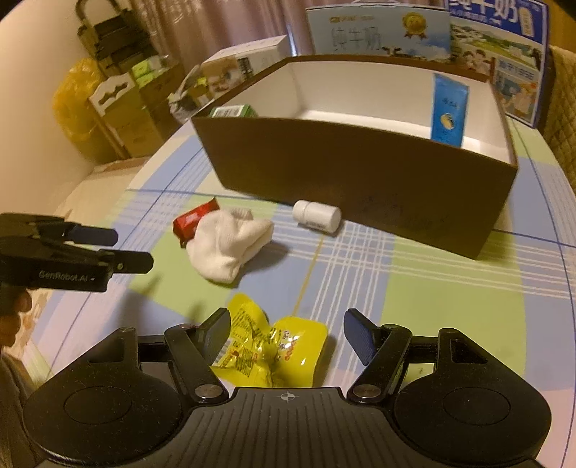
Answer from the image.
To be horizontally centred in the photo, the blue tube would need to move left.
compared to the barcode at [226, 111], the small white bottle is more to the right in this shot.
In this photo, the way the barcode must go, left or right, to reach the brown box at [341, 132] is right.
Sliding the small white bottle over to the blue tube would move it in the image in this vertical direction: up.
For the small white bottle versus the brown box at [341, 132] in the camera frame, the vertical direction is down.
